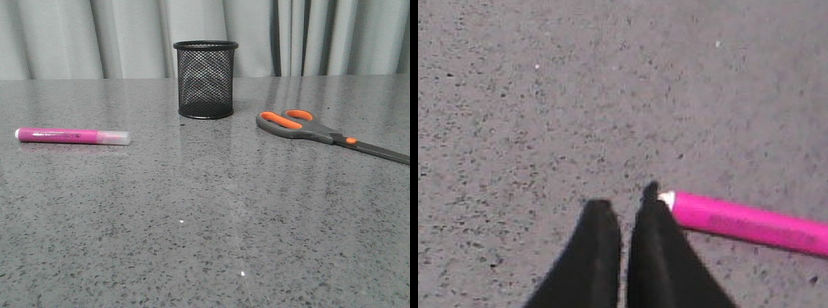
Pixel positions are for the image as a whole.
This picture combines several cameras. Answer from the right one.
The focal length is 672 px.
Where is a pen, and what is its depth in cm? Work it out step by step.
Location: (787, 234)
Endpoints: (784, 249), (791, 217)
Size in pixels = sqrt((791 - 784)**2 + (249 - 217)**2) = 33 px
Actual size ~ 1.6 cm
Depth = focal length * actual size / size in pixels = 672 * 1.6 / 33 = 32.6 cm
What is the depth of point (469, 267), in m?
0.278
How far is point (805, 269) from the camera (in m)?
0.326
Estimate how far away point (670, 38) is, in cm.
46.0
